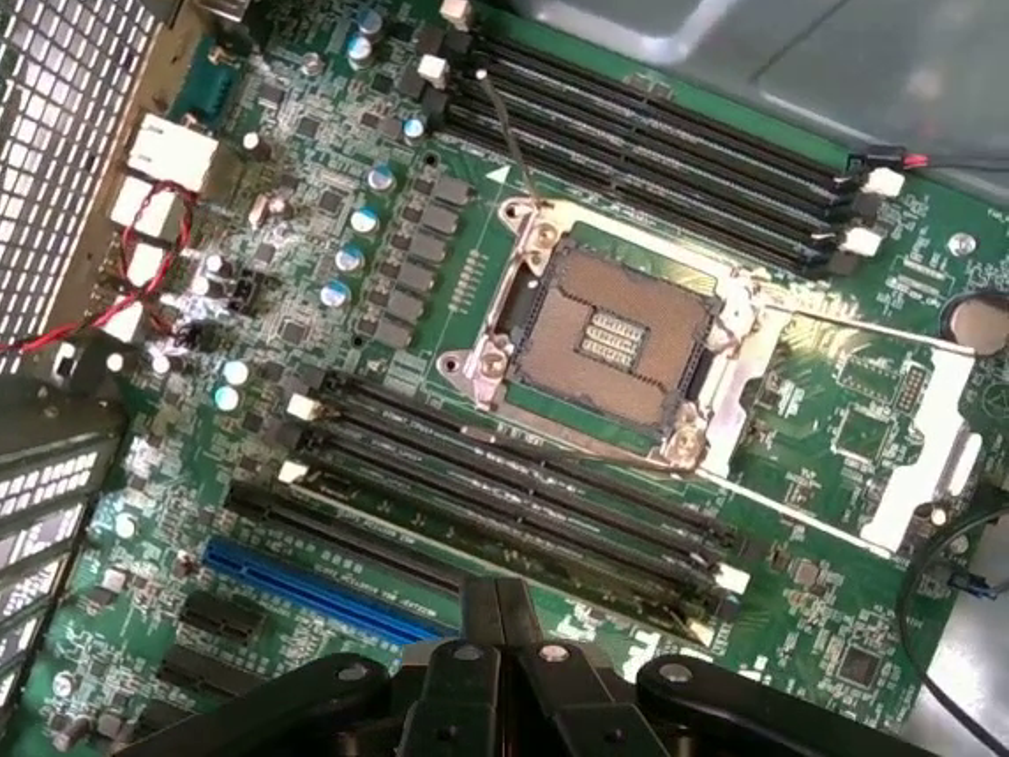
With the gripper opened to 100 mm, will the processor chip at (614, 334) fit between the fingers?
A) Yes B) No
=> A
